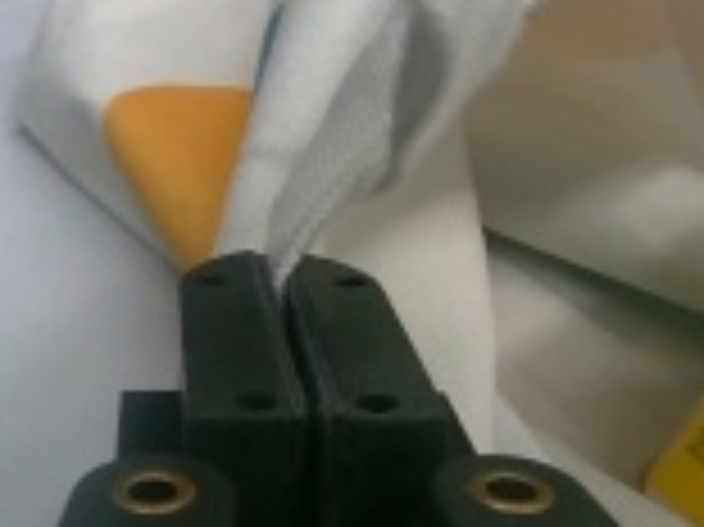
**Question:** Report the depth value at point (610, 174). In cm, please. Just the number.
**Answer:** 24

**Question:** What depth does the camera see point (124, 483) at (cm)? Just the number.
**Answer:** 8

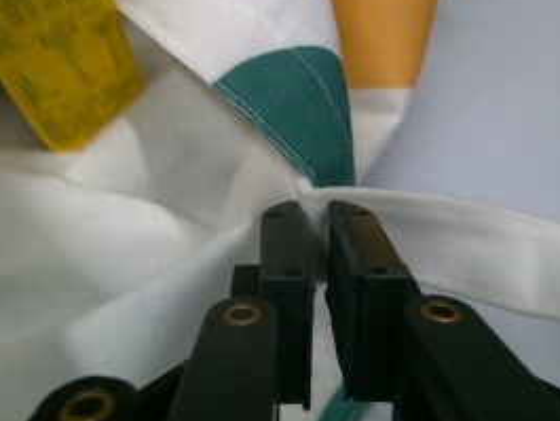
**Question:** Report the depth value at point (506, 1). In cm, please. Just the number.
**Answer:** 23

**Question:** What depth does the camera see point (341, 290) at (cm)? Just the number.
**Answer:** 8

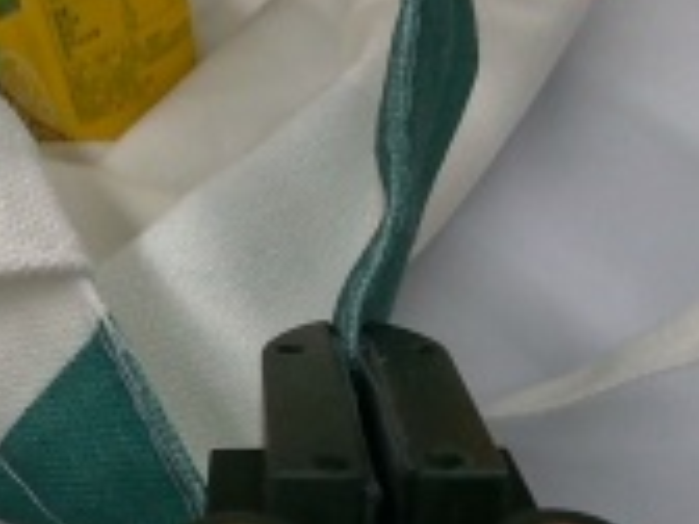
**Question:** Report the depth value at point (592, 151). In cm, please. Just the number.
**Answer:** 24

**Question:** What depth does the camera see point (76, 10) at (cm)? Just the number.
**Answer:** 20

